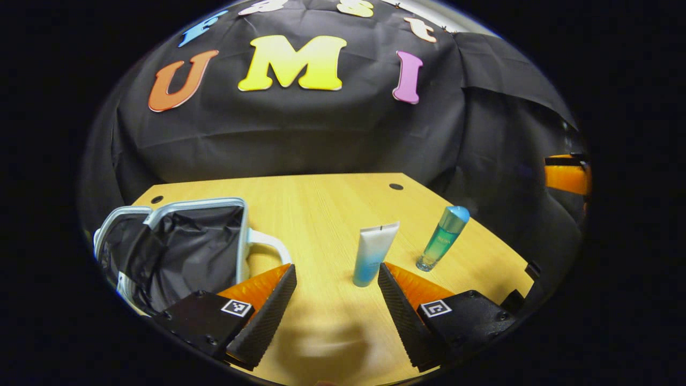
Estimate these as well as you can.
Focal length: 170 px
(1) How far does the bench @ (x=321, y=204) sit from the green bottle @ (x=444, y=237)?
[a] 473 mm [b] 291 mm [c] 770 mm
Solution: b
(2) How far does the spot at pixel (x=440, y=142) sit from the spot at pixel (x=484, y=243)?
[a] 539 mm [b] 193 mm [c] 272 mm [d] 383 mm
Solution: a
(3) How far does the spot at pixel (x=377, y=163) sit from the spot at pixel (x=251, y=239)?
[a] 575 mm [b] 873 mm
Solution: a
